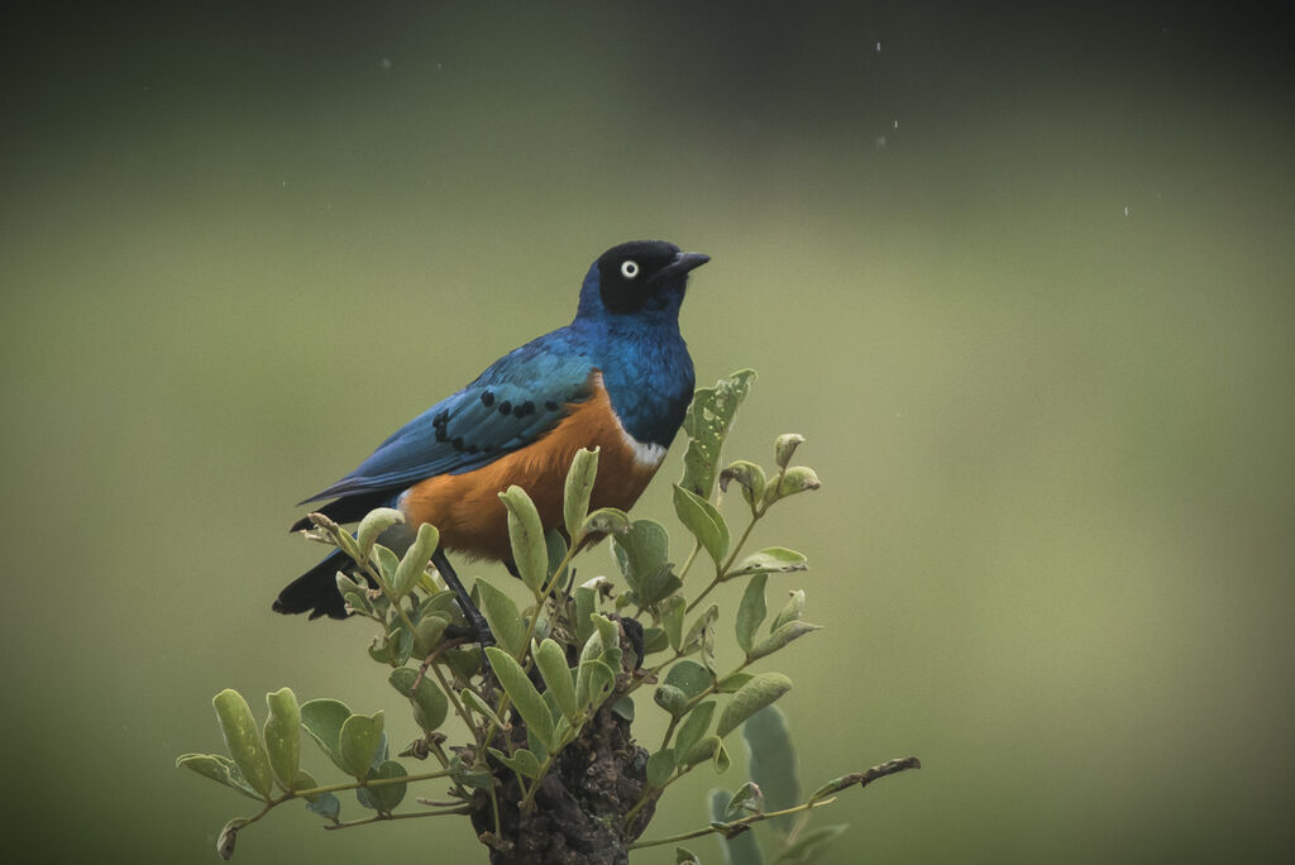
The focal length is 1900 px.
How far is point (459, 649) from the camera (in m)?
0.519
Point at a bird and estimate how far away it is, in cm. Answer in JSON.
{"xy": [529, 428], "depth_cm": 60.5}
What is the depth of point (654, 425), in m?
0.596
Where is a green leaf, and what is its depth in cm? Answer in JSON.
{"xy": [711, 429], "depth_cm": 53.1}
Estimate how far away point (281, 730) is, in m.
0.471
